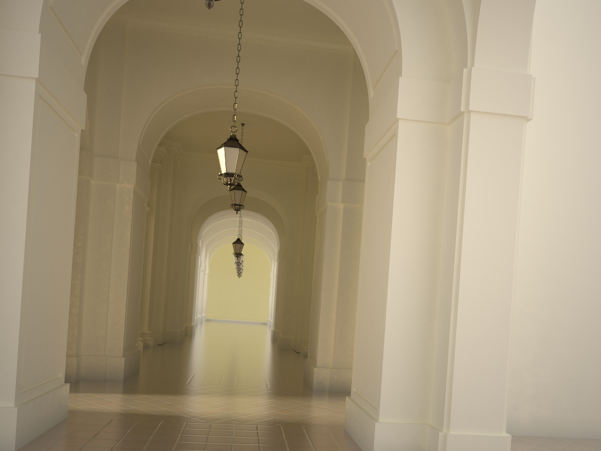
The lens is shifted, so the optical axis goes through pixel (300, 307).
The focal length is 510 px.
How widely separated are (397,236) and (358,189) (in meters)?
4.64

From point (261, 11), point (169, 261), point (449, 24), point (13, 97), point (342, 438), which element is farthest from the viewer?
point (169, 261)

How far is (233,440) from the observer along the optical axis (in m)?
5.83

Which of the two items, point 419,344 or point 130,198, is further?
point 130,198

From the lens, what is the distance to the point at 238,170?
8036mm

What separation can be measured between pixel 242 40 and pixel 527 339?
7.32 m

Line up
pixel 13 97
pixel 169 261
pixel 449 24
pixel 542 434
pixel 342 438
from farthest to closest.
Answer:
pixel 169 261
pixel 542 434
pixel 342 438
pixel 449 24
pixel 13 97

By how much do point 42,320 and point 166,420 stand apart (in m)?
1.98

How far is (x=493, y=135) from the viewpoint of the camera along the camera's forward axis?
505 cm

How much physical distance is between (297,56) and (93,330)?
6.37 m

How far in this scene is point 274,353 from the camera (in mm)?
16616

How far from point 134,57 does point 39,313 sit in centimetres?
611

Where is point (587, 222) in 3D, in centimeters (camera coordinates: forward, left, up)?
(709, -397, 117)

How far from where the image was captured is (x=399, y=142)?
5.35 meters

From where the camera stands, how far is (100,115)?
9.23 metres

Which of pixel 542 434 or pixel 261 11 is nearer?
pixel 542 434

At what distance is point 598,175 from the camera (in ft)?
23.3

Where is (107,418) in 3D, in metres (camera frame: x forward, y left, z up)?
(6.43, 2.41, -1.39)

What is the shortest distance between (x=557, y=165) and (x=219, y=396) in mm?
6099

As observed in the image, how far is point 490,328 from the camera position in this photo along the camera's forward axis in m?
5.06

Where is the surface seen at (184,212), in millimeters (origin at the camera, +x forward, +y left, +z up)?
(17849, 4025, 3306)

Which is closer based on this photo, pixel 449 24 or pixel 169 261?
pixel 449 24

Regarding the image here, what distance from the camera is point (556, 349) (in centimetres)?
706
